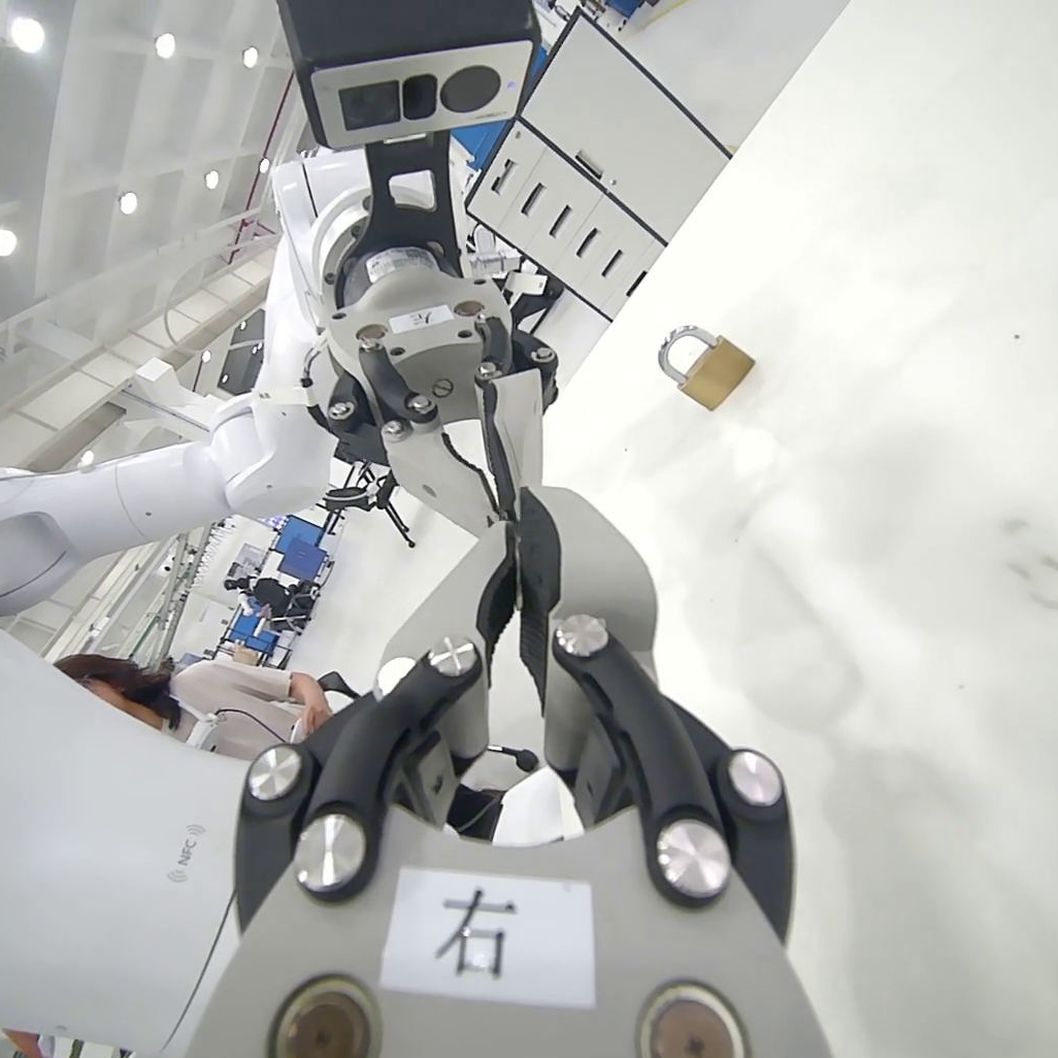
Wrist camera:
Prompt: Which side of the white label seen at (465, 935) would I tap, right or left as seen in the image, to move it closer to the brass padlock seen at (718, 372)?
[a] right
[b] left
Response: b

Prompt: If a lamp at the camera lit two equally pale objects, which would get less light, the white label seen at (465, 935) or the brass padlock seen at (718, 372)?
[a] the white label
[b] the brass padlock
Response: b

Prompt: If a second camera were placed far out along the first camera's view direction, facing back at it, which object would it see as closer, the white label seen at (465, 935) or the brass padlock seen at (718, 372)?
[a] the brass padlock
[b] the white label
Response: a

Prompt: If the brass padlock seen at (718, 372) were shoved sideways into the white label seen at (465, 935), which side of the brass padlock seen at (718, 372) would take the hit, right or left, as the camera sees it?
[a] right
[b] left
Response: b

